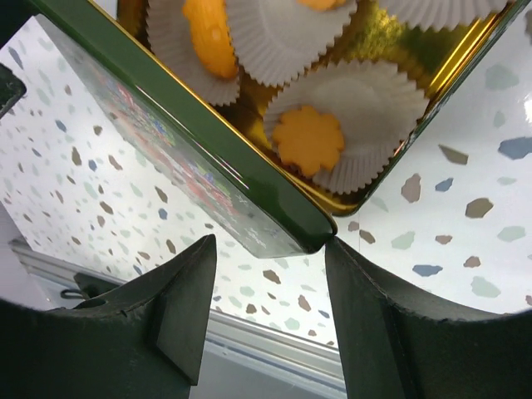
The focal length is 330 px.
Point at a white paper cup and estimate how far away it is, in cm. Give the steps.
Pixel: (377, 105)
Opposite edges: (300, 78), (392, 154)
Apparent size = sqrt((392 - 300)**2 + (154 - 78)**2) = 119 px
Real size ~ 6.5 cm
Distance = focal length * real size / apparent size = 330 * 6.5 / 119 = 18.0 cm
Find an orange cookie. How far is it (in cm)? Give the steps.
Pixel: (307, 137)
Opposite edges: (279, 123), (338, 156)
Apparent size = sqrt((338 - 279)**2 + (156 - 123)**2) = 68 px
Real size ~ 4.0 cm
Distance = focal length * real size / apparent size = 330 * 4.0 / 68 = 19.4 cm
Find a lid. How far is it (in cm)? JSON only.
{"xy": [179, 133], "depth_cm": 12.5}
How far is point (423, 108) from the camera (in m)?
0.160
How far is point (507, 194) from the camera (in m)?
0.186
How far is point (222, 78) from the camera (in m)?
0.204
